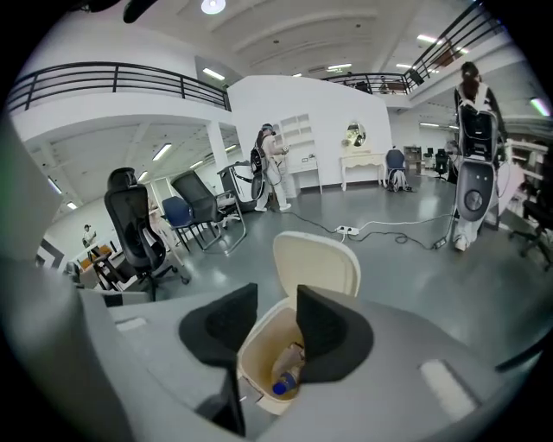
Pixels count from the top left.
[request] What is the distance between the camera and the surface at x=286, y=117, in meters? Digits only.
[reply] 2.832
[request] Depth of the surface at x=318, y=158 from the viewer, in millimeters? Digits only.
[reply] 3062
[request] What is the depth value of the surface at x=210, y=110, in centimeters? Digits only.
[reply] 252.8
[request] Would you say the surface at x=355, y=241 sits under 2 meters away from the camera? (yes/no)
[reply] Yes
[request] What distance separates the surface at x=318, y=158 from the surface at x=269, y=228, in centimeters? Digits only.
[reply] 236.5
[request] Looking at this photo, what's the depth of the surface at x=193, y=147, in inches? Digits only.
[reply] 177.1
